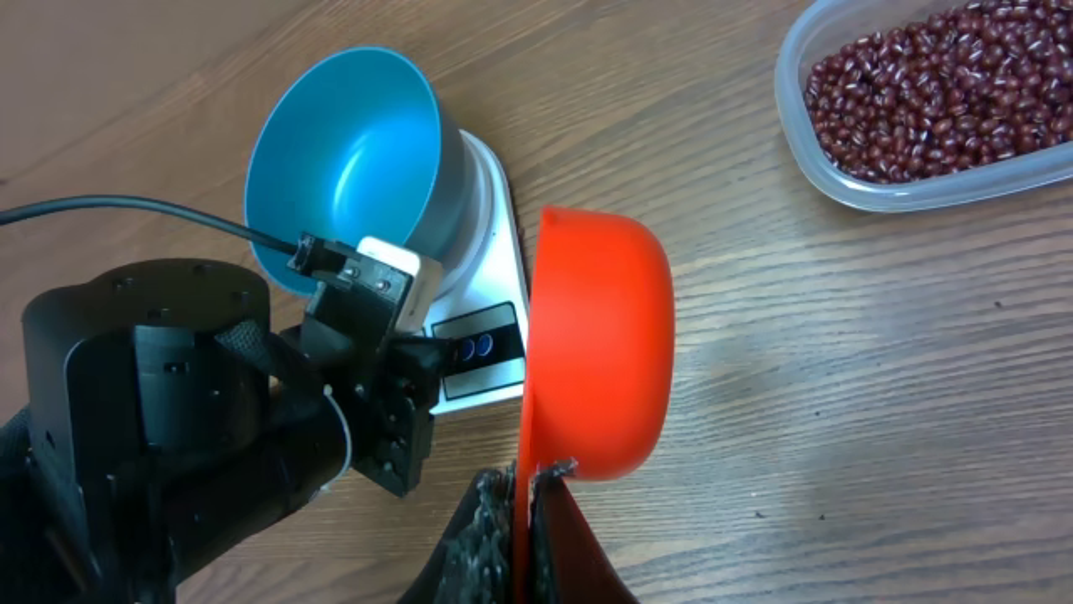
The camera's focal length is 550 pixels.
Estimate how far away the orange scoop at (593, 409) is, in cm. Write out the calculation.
Real size ≈ 2.7 cm
Endpoints: (524, 404), (664, 416)
Apparent size = √((664 - 524)² + (416 - 404)²) = 141 px
Depth = focal length · real size / apparent size = 550 · 2.7 / 141 = 10.5 cm
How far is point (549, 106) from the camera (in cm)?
41.0
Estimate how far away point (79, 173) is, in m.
0.70
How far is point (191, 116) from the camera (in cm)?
61.1
